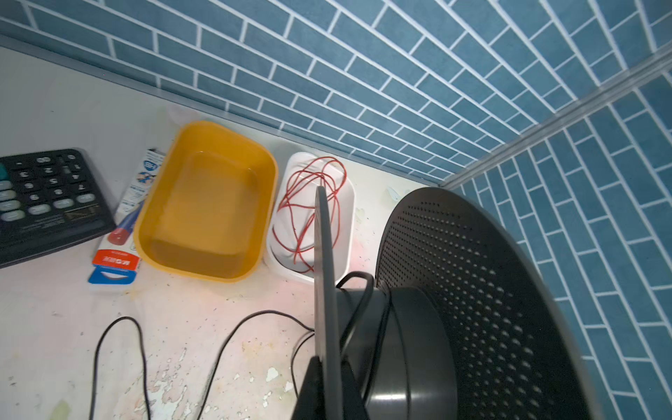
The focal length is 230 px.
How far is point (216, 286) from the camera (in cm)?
38.1
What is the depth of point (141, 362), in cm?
30.8
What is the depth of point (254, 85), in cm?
47.9
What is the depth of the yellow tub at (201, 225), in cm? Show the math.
True size ≈ 23.9 cm
Edge pixels: (184, 274), (242, 136)
Apparent size = sqrt((242 - 184)^2 + (274 - 136)^2) = 150 px
Distance = focal length * true size / apparent size = 230 * 23.9 / 150 = 36.6 cm
